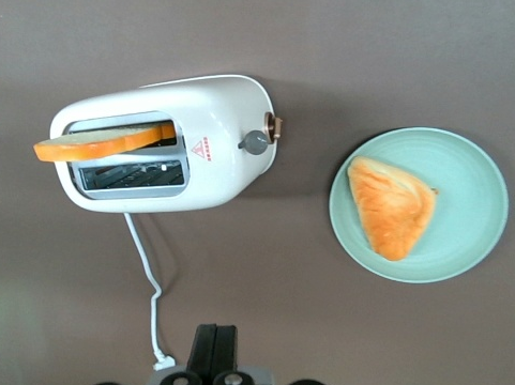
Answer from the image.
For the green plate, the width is 8.0 inches.
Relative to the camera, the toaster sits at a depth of 15.7 inches.
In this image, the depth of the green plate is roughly 19.8 inches.
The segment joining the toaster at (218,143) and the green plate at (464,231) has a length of 12.8 inches.
